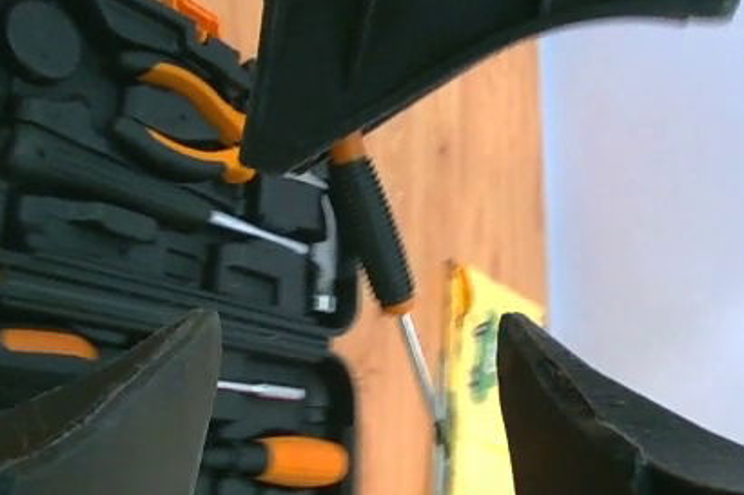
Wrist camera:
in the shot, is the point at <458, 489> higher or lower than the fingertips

lower

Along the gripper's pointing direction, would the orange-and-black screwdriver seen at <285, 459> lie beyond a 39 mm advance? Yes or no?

yes

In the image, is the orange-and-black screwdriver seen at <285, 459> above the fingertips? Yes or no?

no

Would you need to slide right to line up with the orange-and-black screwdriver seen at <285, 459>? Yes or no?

no

